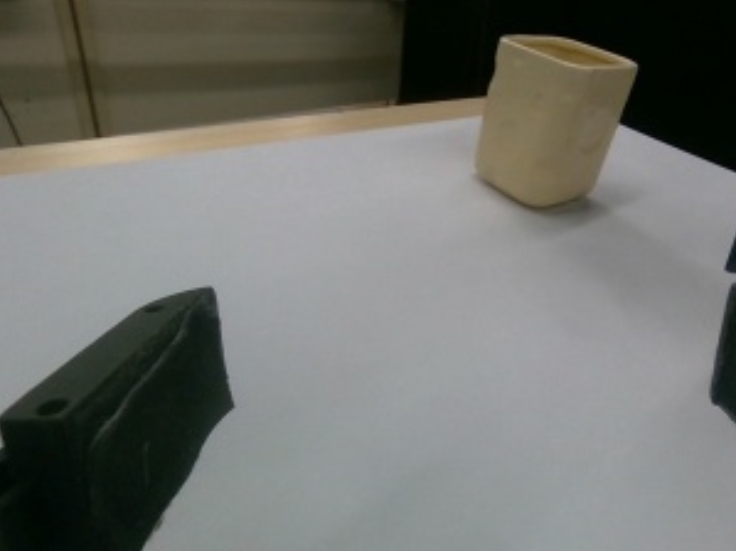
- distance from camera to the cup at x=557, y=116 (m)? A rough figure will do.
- approx. 0.35 metres
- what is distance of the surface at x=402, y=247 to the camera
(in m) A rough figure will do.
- approx. 0.34 metres
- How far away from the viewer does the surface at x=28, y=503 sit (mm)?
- approx. 63 millimetres
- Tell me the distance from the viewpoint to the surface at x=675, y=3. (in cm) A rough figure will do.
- approx. 80 centimetres
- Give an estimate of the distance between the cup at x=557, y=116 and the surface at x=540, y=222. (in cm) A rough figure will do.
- approx. 8 centimetres
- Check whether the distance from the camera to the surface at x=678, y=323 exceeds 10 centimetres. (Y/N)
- Y
